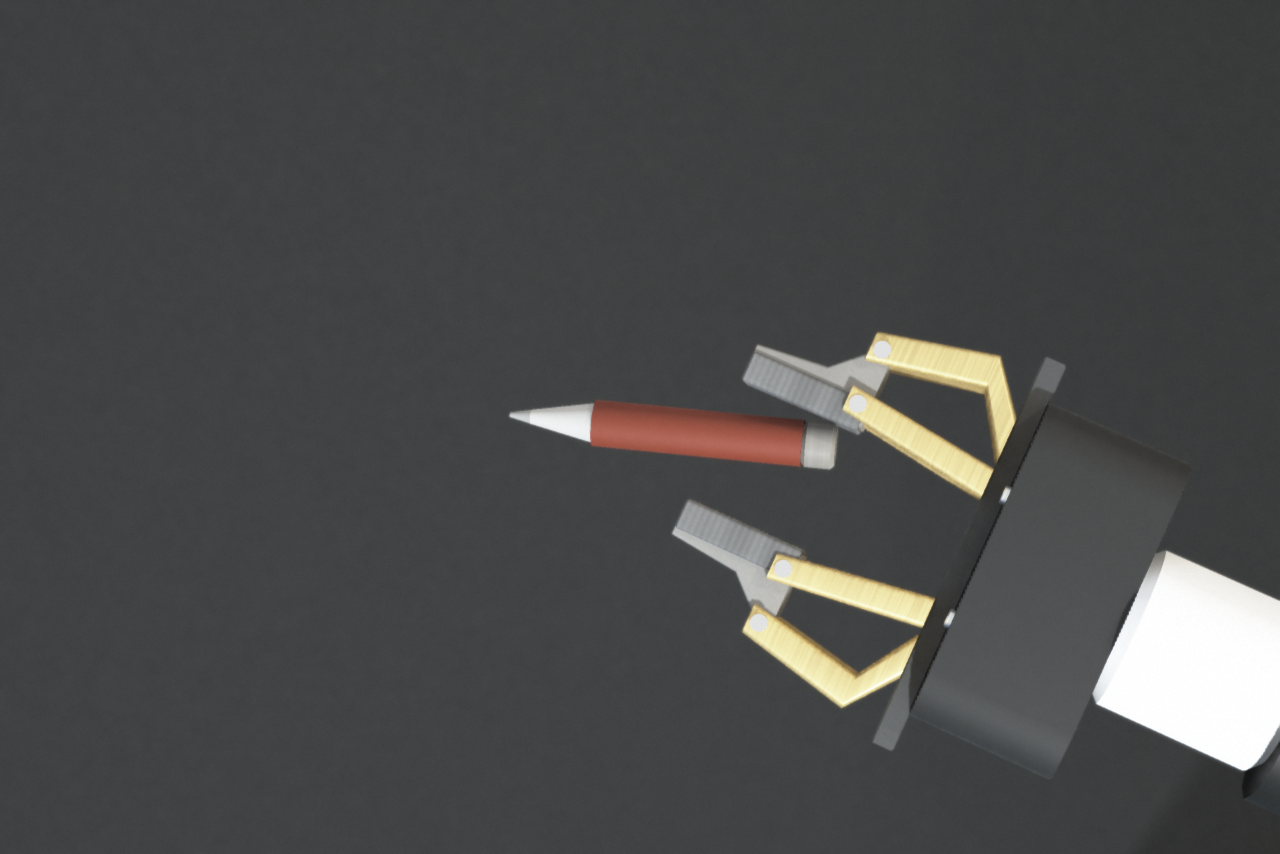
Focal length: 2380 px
**Question:** How far is the marker located at <693, 432> from where the picture was taken?
a) 1343 millimetres b) 129 millimetres c) 281 millimetres d) 614 millimetres
**Answer:** d) 614 millimetres

**Question:** Does the gap between the lens and the surface at <1205, 576> exceed 300 millimetres?
a) Yes b) No
**Answer:** a) Yes

**Question:** is the surface at <1101, 14> more distant from the lens than the surface at <1047, 776>
a) Yes b) No
**Answer:** a) Yes

